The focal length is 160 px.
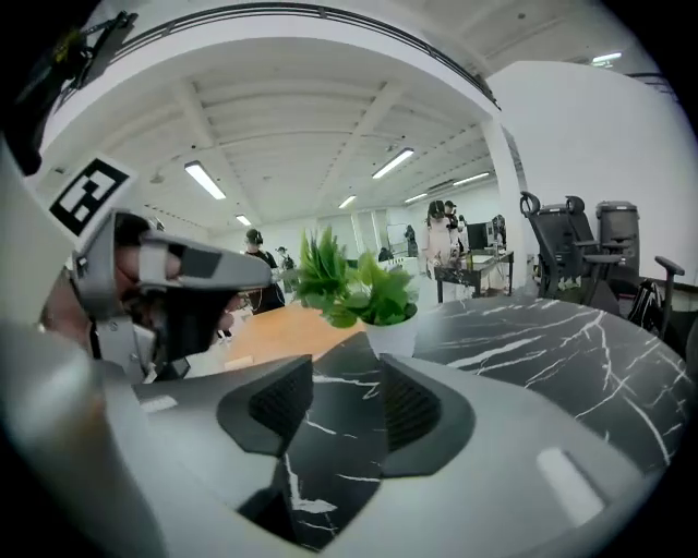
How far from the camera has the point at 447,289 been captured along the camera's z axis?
6.177 ft

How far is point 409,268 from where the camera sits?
4.087m

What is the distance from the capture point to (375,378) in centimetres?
26.3
